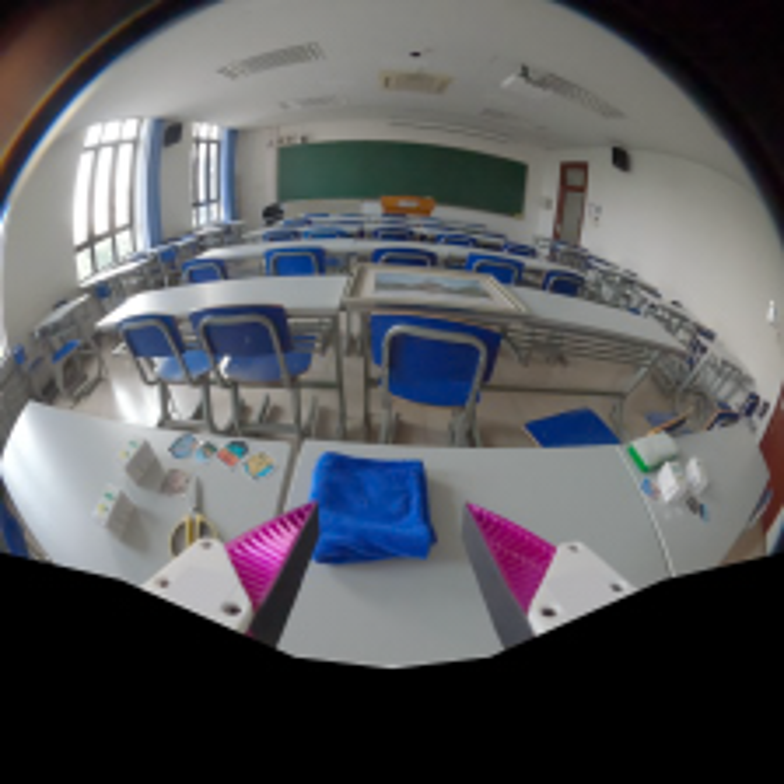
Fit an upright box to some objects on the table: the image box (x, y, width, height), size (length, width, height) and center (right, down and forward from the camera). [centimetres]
blue folded towel: [312, 452, 126, 112]; [14.4, 14.3, 4.5]; [-2.8, 14.6, 36.2] cm

